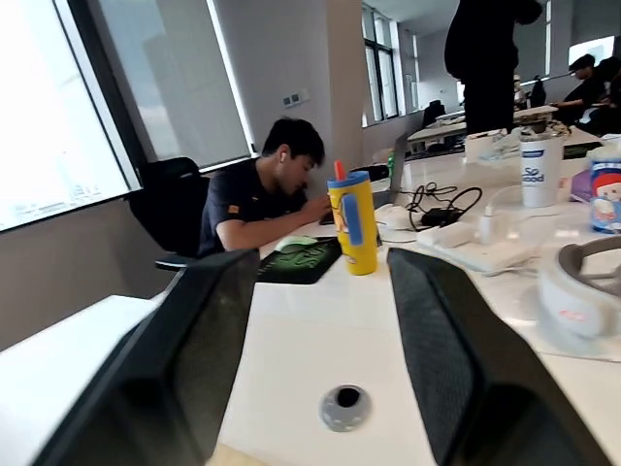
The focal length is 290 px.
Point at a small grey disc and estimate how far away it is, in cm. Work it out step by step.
Pixel: (343, 408)
Endpoints: (322, 419), (369, 396)
Span in the image = √((369 - 322)² + (419 - 396)²) = 52 px
Actual span ≈ 5.9 cm
Depth = focal length · actual span / span in the image = 290 · 5.9 / 52 = 32.9 cm
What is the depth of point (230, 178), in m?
1.07
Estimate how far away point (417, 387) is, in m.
0.08
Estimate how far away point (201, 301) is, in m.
0.07
